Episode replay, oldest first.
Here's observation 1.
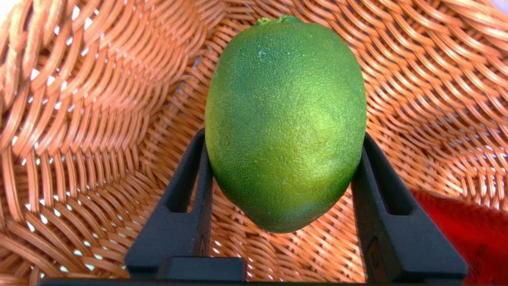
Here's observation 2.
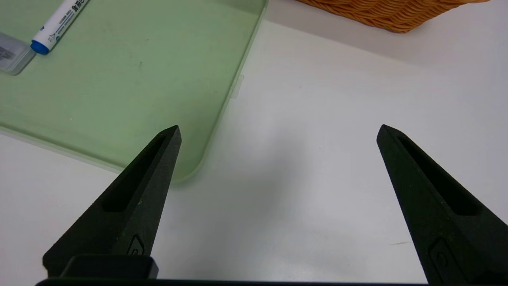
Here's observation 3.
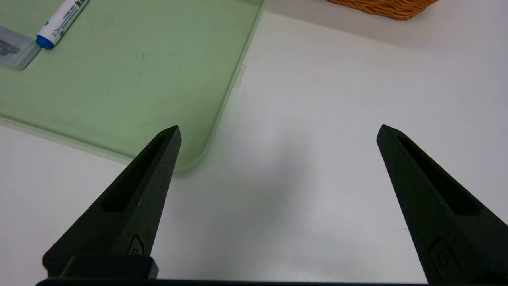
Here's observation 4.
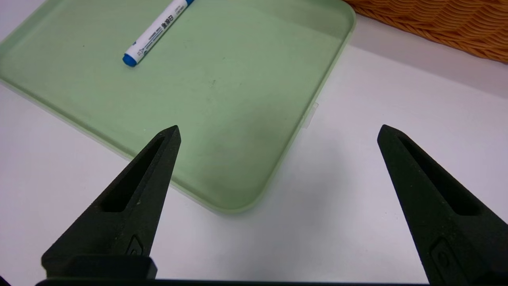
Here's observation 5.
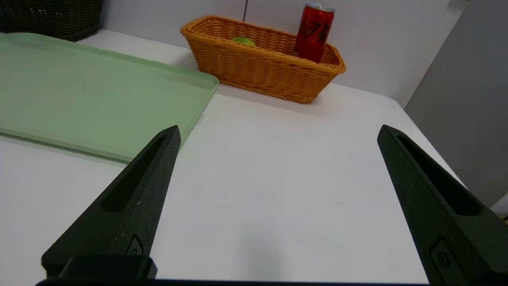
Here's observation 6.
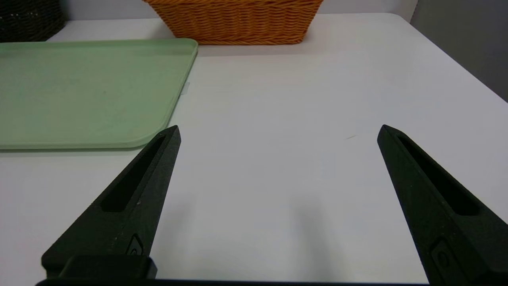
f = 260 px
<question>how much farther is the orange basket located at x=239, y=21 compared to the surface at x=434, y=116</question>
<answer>Roughly 12.0 cm.</answer>
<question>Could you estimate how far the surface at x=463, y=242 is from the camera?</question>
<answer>Roughly 6.6 cm.</answer>
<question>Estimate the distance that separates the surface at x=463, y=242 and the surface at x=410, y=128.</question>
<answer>Roughly 24.4 cm.</answer>
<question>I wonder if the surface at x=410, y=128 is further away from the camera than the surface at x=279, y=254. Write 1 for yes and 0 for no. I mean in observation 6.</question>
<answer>1</answer>
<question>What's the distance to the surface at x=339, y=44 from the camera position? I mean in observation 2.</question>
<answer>Roughly 30.7 cm.</answer>
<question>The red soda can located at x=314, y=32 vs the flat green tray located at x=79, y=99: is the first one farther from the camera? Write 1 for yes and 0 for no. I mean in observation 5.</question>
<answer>1</answer>
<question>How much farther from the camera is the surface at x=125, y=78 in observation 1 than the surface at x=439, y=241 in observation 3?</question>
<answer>4.6 cm.</answer>
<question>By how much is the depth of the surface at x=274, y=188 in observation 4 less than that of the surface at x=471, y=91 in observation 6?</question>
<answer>9.4 cm.</answer>
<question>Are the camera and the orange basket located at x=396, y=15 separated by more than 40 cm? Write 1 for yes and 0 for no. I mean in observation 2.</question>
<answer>0</answer>
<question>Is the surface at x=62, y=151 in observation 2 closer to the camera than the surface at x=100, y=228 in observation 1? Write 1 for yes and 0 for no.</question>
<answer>0</answer>
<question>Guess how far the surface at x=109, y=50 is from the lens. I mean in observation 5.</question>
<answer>Roughly 51.2 cm.</answer>
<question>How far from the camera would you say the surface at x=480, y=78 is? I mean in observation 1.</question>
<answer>Roughly 13.3 cm.</answer>
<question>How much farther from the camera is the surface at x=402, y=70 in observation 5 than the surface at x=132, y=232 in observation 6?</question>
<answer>52.0 cm.</answer>
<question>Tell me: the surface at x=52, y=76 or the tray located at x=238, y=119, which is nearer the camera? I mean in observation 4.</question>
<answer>The tray located at x=238, y=119.</answer>
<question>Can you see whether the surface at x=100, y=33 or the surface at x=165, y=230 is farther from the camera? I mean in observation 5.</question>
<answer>The surface at x=100, y=33.</answer>
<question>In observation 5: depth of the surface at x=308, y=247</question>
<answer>Roughly 23.6 cm.</answer>
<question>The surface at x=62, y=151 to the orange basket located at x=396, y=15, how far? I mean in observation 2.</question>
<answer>Roughly 37.8 cm.</answer>
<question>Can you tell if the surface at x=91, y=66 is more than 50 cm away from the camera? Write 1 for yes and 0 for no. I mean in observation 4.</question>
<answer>0</answer>
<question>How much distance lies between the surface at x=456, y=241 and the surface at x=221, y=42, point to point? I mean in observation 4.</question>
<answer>Roughly 28.8 cm.</answer>
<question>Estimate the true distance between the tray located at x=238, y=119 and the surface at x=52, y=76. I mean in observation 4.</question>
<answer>Roughly 23.6 cm.</answer>
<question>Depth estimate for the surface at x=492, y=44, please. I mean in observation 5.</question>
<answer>Roughly 62.2 cm.</answer>
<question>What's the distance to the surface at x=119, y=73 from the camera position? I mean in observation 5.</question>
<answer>Roughly 43.7 cm.</answer>
